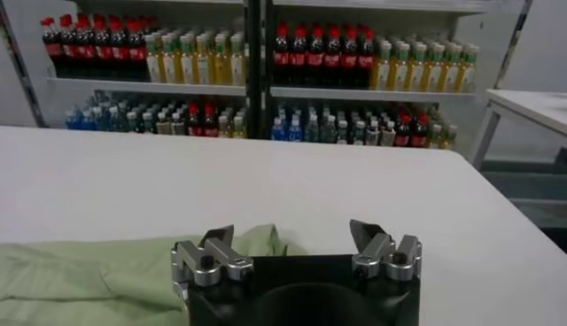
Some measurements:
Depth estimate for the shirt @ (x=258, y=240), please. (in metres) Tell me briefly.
The z-distance from the camera to the shirt @ (x=258, y=240) is 0.359 m.
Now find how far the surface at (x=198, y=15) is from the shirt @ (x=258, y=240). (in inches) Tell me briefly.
The distance of the shirt @ (x=258, y=240) from the surface at (x=198, y=15) is about 55.4 in.
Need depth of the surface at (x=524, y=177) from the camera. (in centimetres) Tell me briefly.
The surface at (x=524, y=177) sits 212.0 cm from the camera.
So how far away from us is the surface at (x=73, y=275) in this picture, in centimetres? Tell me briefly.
The surface at (x=73, y=275) appears at a camera distance of 31.0 cm.
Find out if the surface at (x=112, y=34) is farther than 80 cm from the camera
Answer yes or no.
yes
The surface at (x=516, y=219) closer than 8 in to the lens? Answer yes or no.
no
